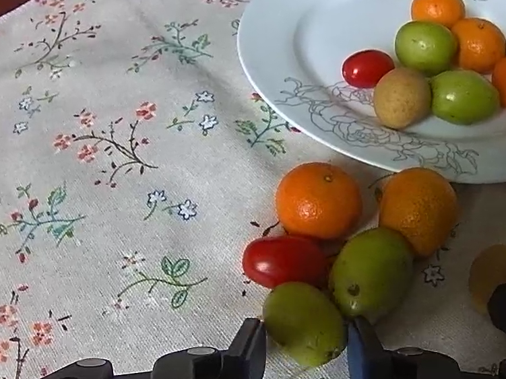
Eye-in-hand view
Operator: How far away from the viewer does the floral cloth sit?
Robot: 210 mm
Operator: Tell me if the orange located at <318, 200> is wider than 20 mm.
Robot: yes
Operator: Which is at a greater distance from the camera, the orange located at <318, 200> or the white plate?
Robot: the white plate
